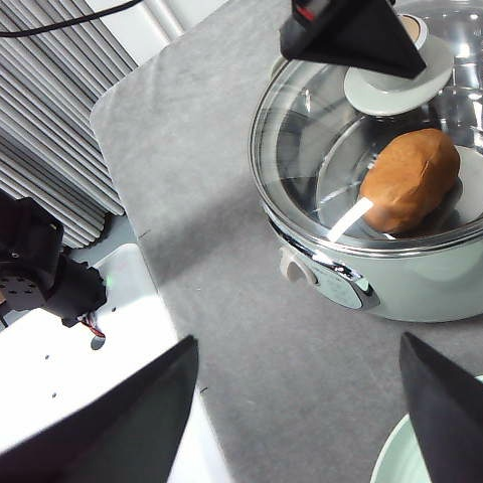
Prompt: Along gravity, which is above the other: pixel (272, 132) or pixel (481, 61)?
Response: Pixel (272, 132).

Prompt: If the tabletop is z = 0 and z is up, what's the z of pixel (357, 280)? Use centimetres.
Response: 10.0 cm.

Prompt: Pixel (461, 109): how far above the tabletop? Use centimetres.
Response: 5.6 cm.

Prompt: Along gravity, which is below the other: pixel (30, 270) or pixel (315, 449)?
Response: Pixel (315, 449).

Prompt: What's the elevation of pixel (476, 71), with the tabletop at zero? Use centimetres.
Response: 9.1 cm.

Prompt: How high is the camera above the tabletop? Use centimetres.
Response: 37.7 cm.

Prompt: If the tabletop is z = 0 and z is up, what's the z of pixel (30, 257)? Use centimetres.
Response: 10.8 cm.

